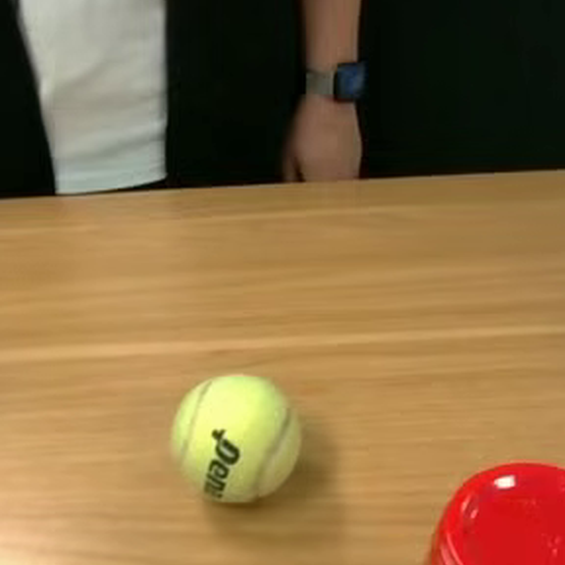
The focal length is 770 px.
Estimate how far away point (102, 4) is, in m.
0.628
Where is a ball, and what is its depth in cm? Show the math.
Location: (236, 428)
Opposite edges: (190, 391), (282, 483)
Span in pixels = √((282 - 190)² + (483 - 391)²) = 130 px
Actual span ≈ 6.3 cm
Depth = focal length × actual span / span in pixels = 770 × 6.3 / 130 = 37.3 cm
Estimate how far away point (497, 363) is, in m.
0.467
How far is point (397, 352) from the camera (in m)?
0.482
